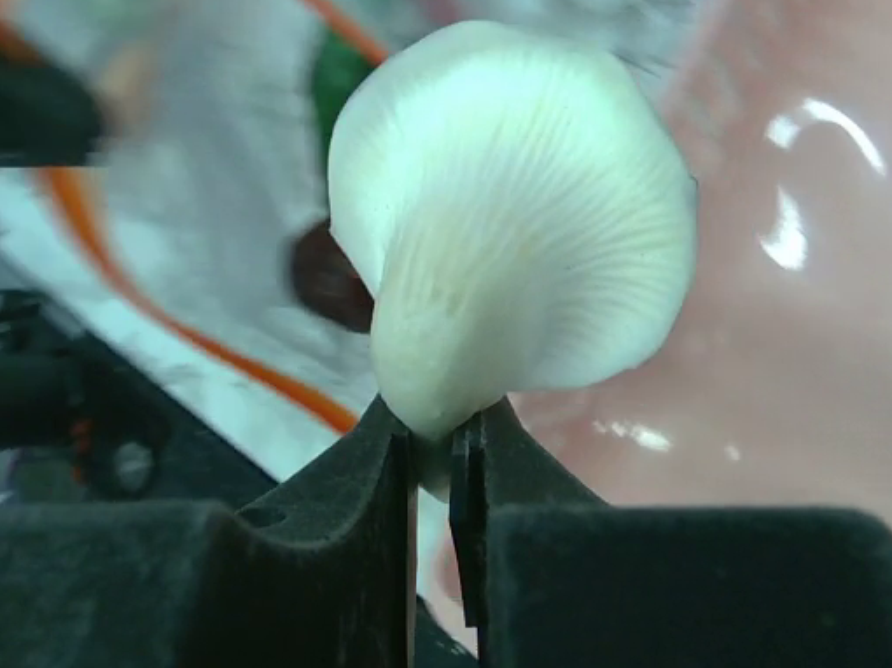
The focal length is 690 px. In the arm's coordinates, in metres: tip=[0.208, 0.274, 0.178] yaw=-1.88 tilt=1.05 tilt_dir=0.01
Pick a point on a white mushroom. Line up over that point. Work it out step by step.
White mushroom: pixel (513, 191)
Going straight down, the gripper lands at: (636, 367)
Gap right in the picture ≈ 0.036 m (measured in the arm's xy plane; from this camera angle, the point appears left of the landing spot)
Gap up in the picture ≈ 0.029 m
Picture right, in the arm's axes = (cos(yaw), sin(yaw)) = (cos(-1.88), sin(-1.88)) = (-0.304, -0.953)
Picture up, in the arm's axes = (-sin(yaw), cos(yaw)) = (0.953, -0.304)
Move = gap right × picture right + gap up × picture up = 0.036 × (-0.304, -0.953) + 0.029 × (0.953, -0.304) = (0.017, -0.043) m
Goal = tip + move = (0.208, 0.274) + (0.017, -0.043) = (0.225, 0.231) m
Length of the move = √(0.017² + (-0.043)²) = 0.046 m
Already lined up (within 0.02 m)? 0.046 ≥ 0.02, so no
